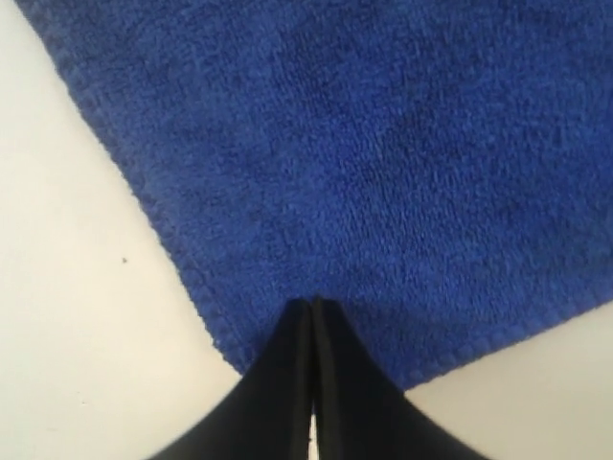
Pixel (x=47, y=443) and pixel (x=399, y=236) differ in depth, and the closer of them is pixel (x=399, y=236).
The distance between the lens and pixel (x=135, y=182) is 11.9 cm.
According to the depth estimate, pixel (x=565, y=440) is 13.3 cm from the camera.
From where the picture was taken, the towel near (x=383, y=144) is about 11.4 cm away.
